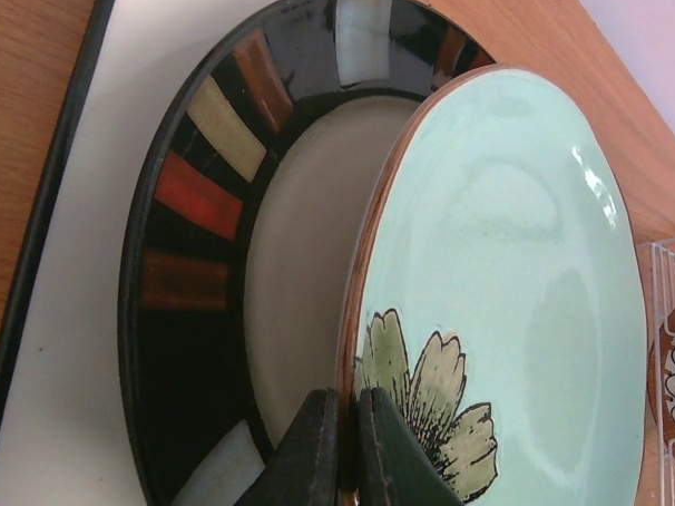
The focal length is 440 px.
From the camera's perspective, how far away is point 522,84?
16.0 cm

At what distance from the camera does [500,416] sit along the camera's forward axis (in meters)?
0.161

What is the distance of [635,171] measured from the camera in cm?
43.5

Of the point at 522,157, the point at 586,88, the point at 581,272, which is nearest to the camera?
the point at 522,157

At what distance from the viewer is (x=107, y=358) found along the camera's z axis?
10.4 cm

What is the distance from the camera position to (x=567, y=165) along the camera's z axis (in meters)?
0.195

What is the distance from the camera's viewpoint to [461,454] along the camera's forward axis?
0.451 feet

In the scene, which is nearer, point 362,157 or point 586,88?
point 362,157

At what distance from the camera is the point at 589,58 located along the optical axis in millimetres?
381

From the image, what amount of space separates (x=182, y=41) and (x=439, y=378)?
126 mm

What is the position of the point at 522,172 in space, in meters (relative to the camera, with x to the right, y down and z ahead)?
(0.077, -0.034, 0.181)

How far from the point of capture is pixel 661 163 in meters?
0.504

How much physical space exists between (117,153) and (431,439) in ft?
0.386

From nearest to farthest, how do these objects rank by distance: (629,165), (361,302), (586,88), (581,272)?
1. (361,302)
2. (581,272)
3. (586,88)
4. (629,165)

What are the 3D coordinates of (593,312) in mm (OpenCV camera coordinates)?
(123, 29, 207)

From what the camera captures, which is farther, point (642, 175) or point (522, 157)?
point (642, 175)

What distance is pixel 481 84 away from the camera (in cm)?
14.5

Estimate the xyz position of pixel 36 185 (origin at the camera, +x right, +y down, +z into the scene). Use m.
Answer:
(-0.075, -0.017, 0.108)

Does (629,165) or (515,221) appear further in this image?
(629,165)

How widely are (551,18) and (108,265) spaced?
37.0cm

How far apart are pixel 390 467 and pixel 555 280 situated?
0.171 meters

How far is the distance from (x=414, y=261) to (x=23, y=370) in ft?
0.341

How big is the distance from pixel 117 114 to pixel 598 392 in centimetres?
22.0
